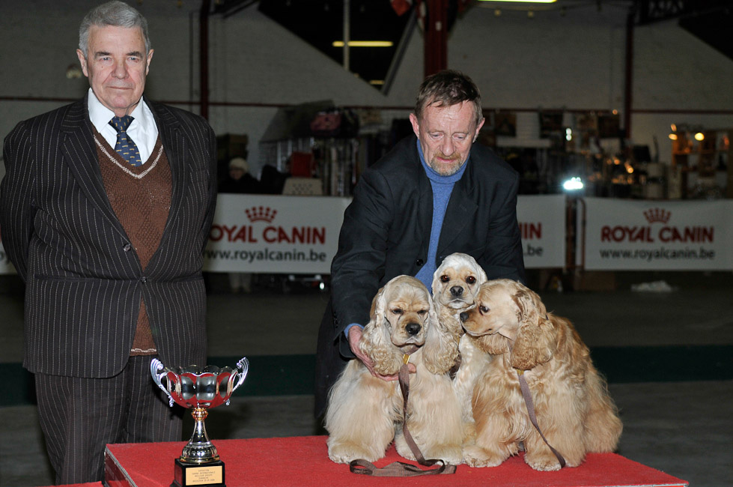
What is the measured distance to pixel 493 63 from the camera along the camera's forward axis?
1566 centimetres

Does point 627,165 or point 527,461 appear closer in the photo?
point 527,461

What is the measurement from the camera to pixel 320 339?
2.47 m

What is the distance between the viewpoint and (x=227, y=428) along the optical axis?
15.5 feet

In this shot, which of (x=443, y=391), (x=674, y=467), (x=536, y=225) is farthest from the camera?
(x=536, y=225)

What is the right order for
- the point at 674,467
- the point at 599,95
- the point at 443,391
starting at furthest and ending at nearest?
the point at 599,95, the point at 674,467, the point at 443,391

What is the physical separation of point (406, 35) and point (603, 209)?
23.9ft

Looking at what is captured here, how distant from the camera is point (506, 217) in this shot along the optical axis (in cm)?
225

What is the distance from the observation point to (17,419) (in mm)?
4883

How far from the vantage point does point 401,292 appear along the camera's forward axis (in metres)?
1.90

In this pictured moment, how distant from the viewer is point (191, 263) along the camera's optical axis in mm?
2271

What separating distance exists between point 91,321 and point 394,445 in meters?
0.84

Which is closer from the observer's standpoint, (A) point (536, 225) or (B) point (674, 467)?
(B) point (674, 467)

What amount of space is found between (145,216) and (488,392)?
3.23 feet

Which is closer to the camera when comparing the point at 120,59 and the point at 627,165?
the point at 120,59

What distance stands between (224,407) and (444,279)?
344 centimetres

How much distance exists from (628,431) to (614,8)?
12.9 meters

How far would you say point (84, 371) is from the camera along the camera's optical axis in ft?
7.07

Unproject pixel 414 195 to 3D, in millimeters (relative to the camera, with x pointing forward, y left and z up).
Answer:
(2174, -125, 126)

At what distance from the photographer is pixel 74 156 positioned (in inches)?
83.0

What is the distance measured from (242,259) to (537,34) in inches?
380

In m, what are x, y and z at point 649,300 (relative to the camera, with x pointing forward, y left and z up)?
(10.08, -3.43, -0.70)

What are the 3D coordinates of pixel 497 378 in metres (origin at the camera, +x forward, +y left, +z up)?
(1.98, -0.31, -0.32)
